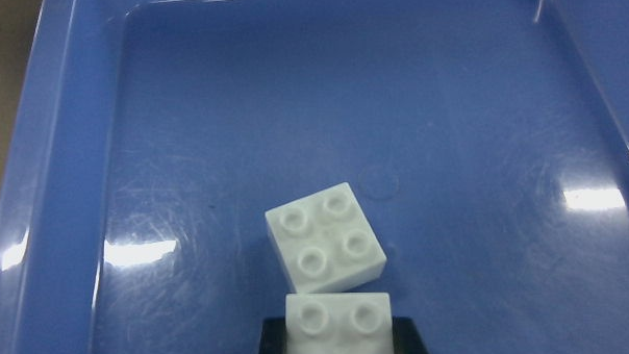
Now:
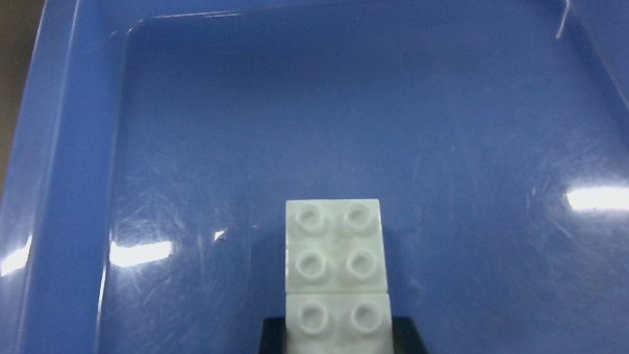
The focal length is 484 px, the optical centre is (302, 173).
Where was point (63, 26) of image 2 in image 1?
[64, 11]
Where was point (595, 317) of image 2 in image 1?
[562, 278]
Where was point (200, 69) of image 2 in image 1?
[195, 52]
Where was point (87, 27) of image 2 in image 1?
[88, 12]
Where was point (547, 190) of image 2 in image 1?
[521, 164]
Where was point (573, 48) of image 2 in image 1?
[549, 32]
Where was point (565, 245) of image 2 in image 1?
[537, 214]
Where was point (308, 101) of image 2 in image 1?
[299, 82]
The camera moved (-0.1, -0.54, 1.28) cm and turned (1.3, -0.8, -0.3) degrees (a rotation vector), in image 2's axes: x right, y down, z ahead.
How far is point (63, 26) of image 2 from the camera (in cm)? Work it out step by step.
In image 1: (64, 11)
Lens distortion: small
With the camera's turn undone = (64, 11) rotated by (-1.3, 0.8, 0.3) degrees = (75, 23)
Shift in x = 75 - 63 = 12 px
Pixels from centre = 75 - 302 = -227 px
Depth = (focal length · move right - pixels from centre · move ahead) / shift = (484 · (-0.1) - (-227) · 1.28) / 12 = (-48.4 - (-290.56)) / 12 = 242.16 / 12 = 20.2 cm
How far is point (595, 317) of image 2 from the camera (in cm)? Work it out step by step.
In image 1: (562, 278)
Lens distortion: small
With the camera's turn undone = (562, 278) rotated by (-1.3, 0.8, 0.3) degrees = (572, 292)
Shift in y = 292 - 317 = -25 px
Pixels from centre = 292 - 173 = 119 px
Depth = (focal length · move down - pixels from centre · move ahead) / shift = (484 · (-0.54) - 119 · 1.28) / (-25) = (-261.36 - 152.32) / (-25) = -413.68 / (-25) = 16.5 cm
